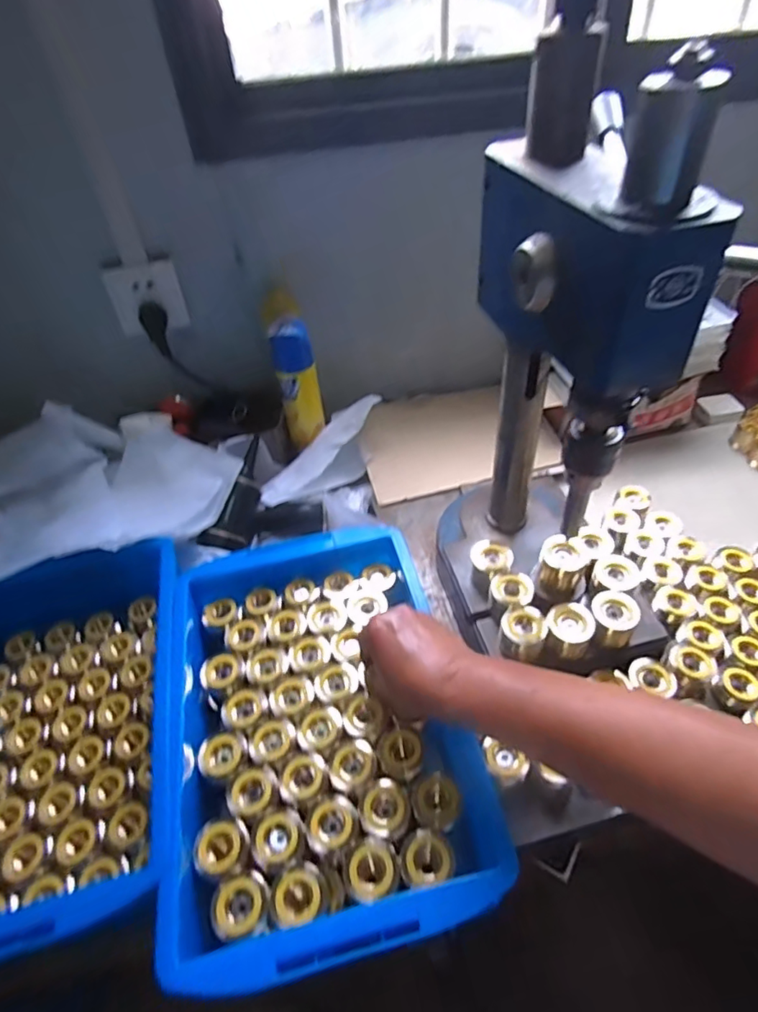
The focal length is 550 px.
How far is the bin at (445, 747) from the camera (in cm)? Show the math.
Edges: (336, 530), (336, 966)
Real size ≈ 39.7 cm
Apparent size = 966 - 530 = 436 px
Distance from the camera = focal length · real size / apparent size = 550 · 39.7 / 436 = 50.1 cm
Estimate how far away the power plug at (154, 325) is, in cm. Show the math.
Edges: (157, 303), (161, 354)
Real size ≈ 6.7 cm
Apparent size = √((161 - 157)² + (354 - 303)²) = 51 px
Distance from the camera = focal length · real size / apparent size = 550 · 6.7 / 51 = 72.3 cm
